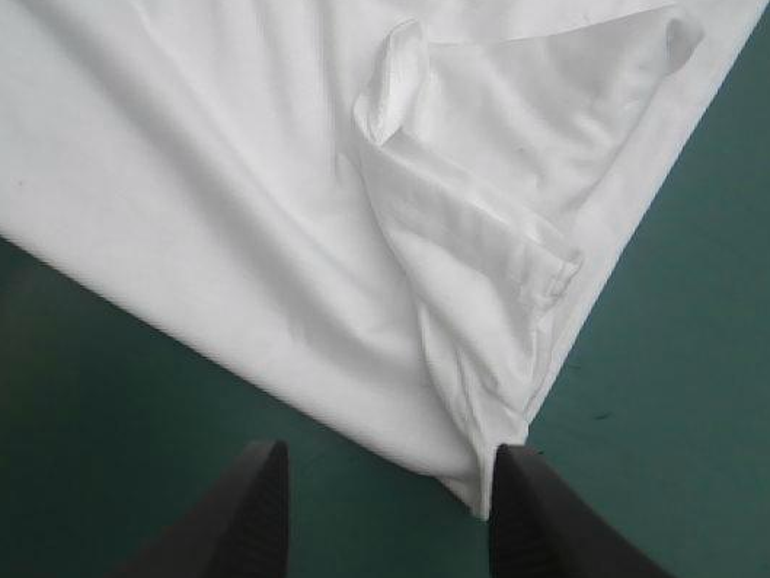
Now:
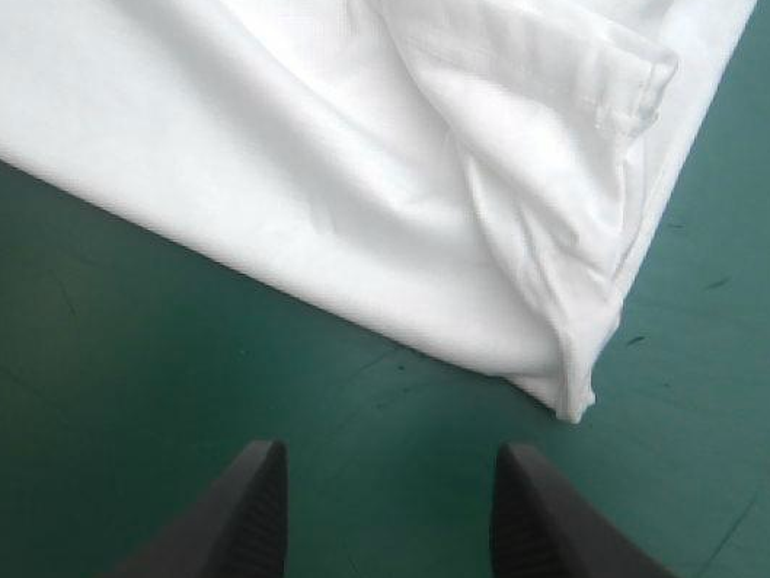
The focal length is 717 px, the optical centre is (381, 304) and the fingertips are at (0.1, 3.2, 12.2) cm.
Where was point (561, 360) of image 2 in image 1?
[478, 473]
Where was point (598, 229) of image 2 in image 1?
[514, 377]
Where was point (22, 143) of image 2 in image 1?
[45, 239]
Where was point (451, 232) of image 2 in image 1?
[401, 357]
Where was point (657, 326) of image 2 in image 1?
[553, 445]
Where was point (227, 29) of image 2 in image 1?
[234, 168]
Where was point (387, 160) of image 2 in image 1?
[356, 293]
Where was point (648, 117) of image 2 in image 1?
[557, 298]
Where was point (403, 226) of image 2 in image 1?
[364, 348]
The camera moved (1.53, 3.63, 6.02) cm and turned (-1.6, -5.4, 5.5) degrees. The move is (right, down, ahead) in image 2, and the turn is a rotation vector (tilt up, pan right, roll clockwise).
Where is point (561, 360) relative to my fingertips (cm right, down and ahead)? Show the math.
In image 1: (478, 473)
Lens distortion: small
With the camera's turn undone = (478, 473) rotated by (1.6, 5.4, -5.5) degrees = (562, 441)
Disparity in y = 441 - 360 = 81 px
Pixels from centre = 441 - 304 = 137 px
Depth = (focal length * move down - pixels from centre * move ahead) / disparity = (717 * 3.63 - 137 * 6.02) / 81 = (2602.71 - 824.74) / 81 = 1777.97 / 81 = 22.0 cm
Right of the camera = (x - centre x) * depth / focal length = (561 - 381) * 22.0 / 717 = 5.5 cm
Down from the camera = (y - centre y) * depth / focal length = (360 - 304) * 22.0 / 717 = 1.7 cm
From the fingertips = (right, down, depth) - fingertips = (5.5, 1.7, 22.0) - (0.1, 3.2, 12.2) = (5.4, -1.5, 9.8) cm
Between the fingers? no
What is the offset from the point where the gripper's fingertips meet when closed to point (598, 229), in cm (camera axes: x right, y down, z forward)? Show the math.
In image 1: (514, 377)
Lens distortion: small
With the camera's turn undone = (514, 377) rotated by (1.6, 5.4, -5.5) degrees = (590, 342)
Disparity in y = 342 - 229 = 113 px
Pixels from centre = 342 - 304 = 38 px
Depth = (focal length * move down - pixels from centre * move ahead) / disparity = (717 * 3.63 - 38 * 6.02) / 113 = (2602.71 - 228.76) / 113 = 2373.95 / 113 = 21.0 cm
Right of the camera = (x - centre x) * depth / focal length = (598 - 381) * 21.0 / 717 = 6.4 cm
Down from the camera = (y - centre y) * depth / focal length = (229 - 304) * 21.0 / 717 = -2.2 cm
From the fingertips = (right, down, depth) - fingertips = (6.4, -2.2, 21.0) - (0.1, 3.2, 12.2) = (6.3, -5.4, 8.8) cm
Between the fingers? no
